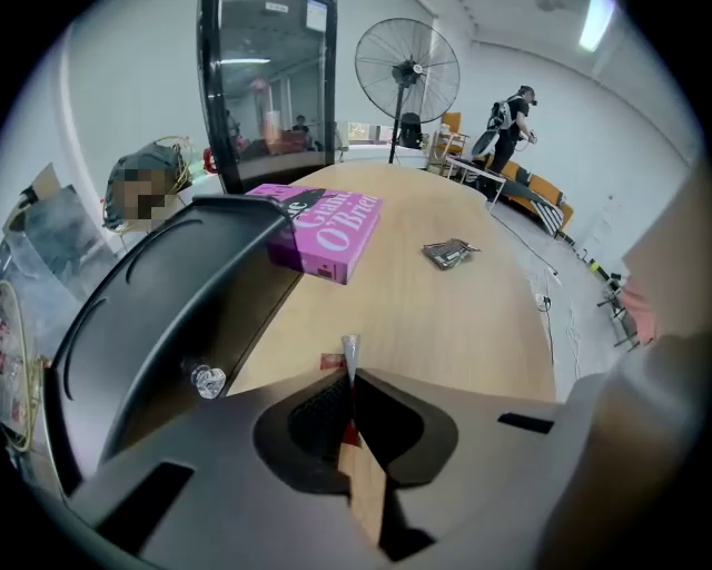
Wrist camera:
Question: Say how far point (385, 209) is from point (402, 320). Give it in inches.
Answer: Close to 8.6in.

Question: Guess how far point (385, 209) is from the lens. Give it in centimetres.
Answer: Roughly 28.3cm.

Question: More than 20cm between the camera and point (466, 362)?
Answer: no

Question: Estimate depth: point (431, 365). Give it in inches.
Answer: About 4.7in from the camera.

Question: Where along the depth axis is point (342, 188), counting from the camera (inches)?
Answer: About 13.5in from the camera.

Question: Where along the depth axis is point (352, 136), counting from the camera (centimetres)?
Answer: 143.8cm.

